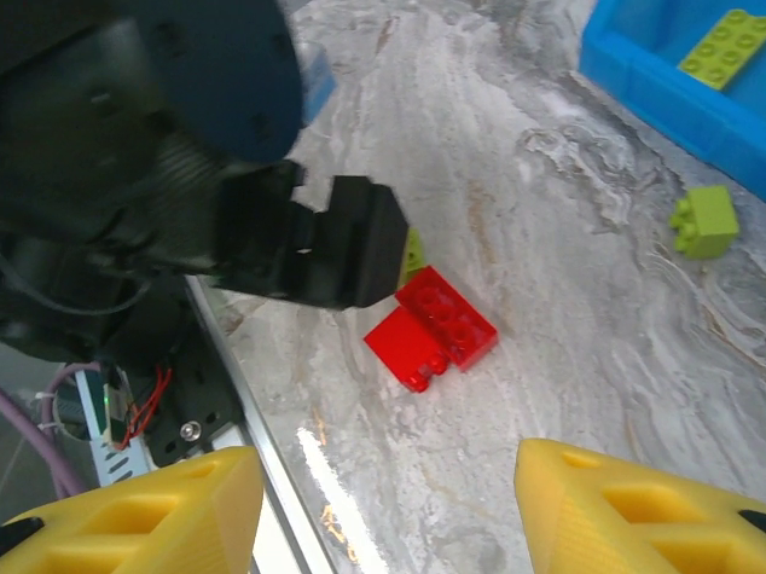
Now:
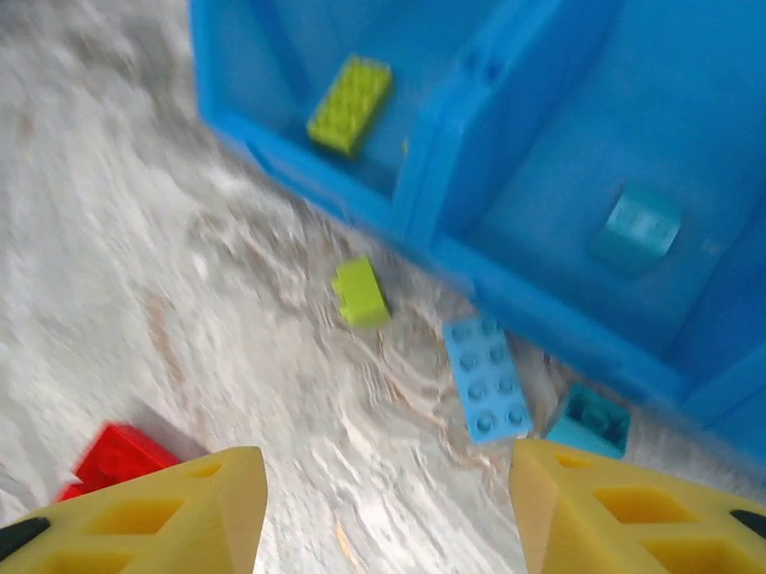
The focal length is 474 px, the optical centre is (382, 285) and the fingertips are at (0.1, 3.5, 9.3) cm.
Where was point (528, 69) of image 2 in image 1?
out of view
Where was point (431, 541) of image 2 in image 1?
[731, 468]
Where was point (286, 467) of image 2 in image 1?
[583, 358]
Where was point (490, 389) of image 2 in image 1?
out of view
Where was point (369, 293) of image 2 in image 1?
[723, 218]
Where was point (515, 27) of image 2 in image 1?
out of view
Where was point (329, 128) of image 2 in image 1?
[699, 73]
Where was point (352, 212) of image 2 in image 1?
[736, 134]
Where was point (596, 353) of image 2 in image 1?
out of view
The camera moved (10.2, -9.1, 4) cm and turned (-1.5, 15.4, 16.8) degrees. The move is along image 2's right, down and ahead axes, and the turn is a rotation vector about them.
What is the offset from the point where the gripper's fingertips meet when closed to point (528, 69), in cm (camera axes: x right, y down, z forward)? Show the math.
Same point in image 1: out of view, so can't triangulate
Estimated depth ≈ 21.1 cm
Right of the camera = (x − centre x) × depth ÷ focal length = (528 − 382) × 21.1 ÷ 474 = 6.5 cm
Down from the camera = (y − centre y) × depth ÷ focal length = (69 − 285) × 21.1 ÷ 474 = -9.6 cm
From the fingertips = (right, down, depth) − fingertips = (6.5, -9.6, 21.1) − (0.1, 3.5, 9.3) = (6.4, -13.1, 11.8) cm
Would the fingertips close on that exact spot? no
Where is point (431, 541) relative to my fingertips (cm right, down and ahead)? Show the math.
Same point in image 1: (731, 468)
Lens distortion: small
Corrected for the turn = (731, 468) rotated by (1.5, -15.4, -16.8) degrees = (592, 353)
Disparity in y = 353 − 541 = -188 px
Pixels from centre = 353 − 285 = 68 px
Depth = (focal length × move down − pixels from centre × move ahead) ÷ disparity = (474 × (-9.1) − 68 × 4) ÷ (-188) = (-4313.4 − 272) ÷ (-188) = -4585.4 ÷ (-188) = 24.4 cm
Right of the camera = (x − centre x) × depth ÷ focal length = (431 − 382) × 24.4 ÷ 474 = 2.5 cm
Down from the camera = (y − centre y) × depth ÷ focal length = (541 − 285) × 24.4 ÷ 474 = 13.2 cm
From the fingertips = (right, down, depth) − fingertips = (2.5, 13.2, 24.4) − (0.1, 3.5, 9.3) = (2.4, 9.7, 15.1) cm
Would the fingertips close on that exact spot? no
